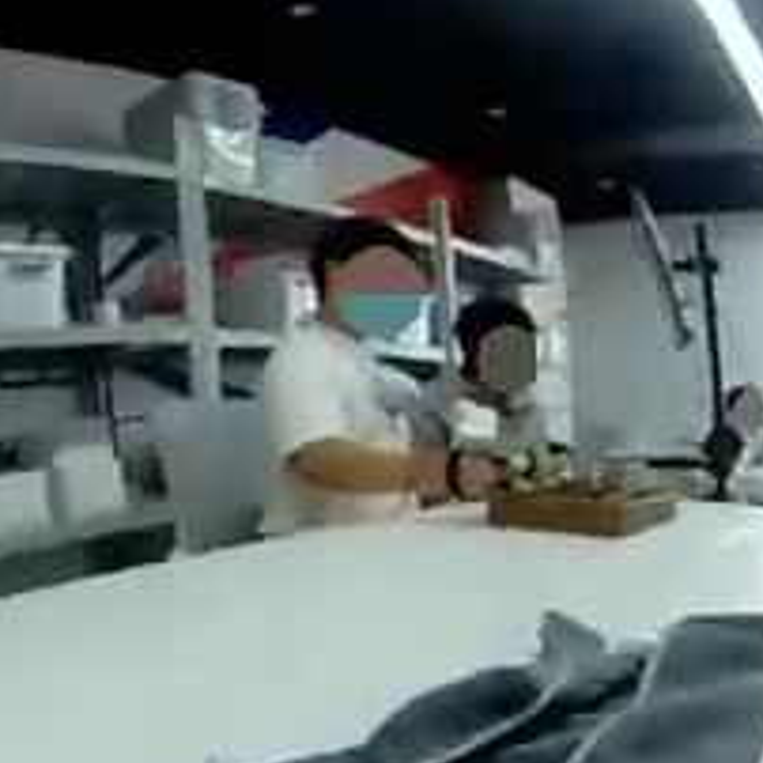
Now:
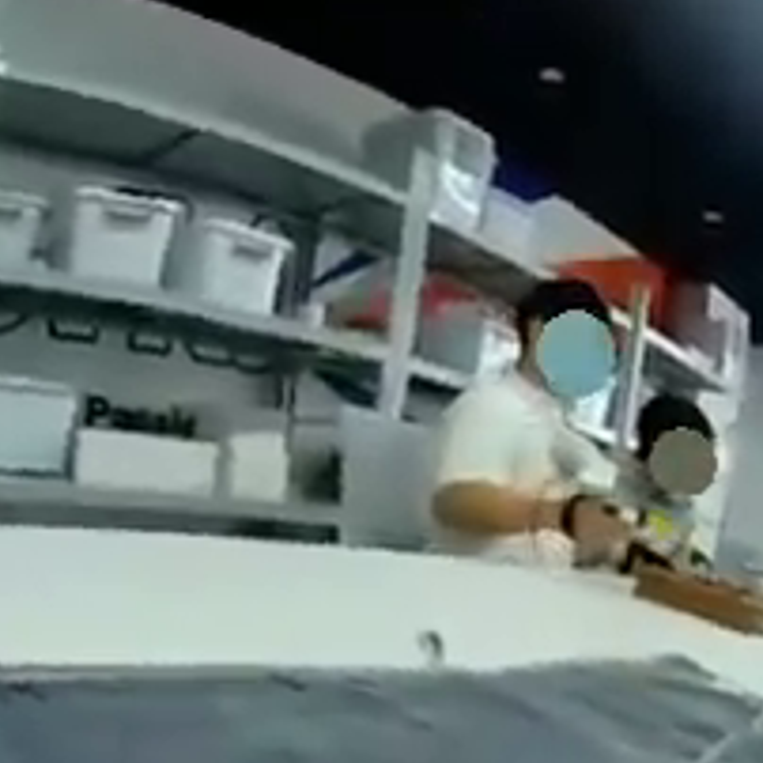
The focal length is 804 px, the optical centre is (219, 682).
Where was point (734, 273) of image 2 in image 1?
[530, 161]
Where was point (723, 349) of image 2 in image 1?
[534, 239]
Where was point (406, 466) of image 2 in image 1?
[232, 444]
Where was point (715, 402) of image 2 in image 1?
[538, 293]
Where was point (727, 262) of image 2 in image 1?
[520, 152]
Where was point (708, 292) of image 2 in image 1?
[508, 186]
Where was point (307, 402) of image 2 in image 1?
[125, 400]
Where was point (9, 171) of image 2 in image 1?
out of view
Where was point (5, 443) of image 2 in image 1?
out of view
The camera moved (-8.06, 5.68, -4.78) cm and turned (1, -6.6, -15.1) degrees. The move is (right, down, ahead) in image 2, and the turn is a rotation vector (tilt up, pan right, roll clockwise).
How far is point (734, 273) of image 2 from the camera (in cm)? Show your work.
Same point in image 1: (530, 161)
Lens distortion: too large to triangulate
Estimated depth ≈ 400.1 cm
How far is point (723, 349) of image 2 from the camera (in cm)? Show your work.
Same point in image 1: (534, 239)
Lens distortion: too large to triangulate
Estimated depth ≈ 413.0 cm
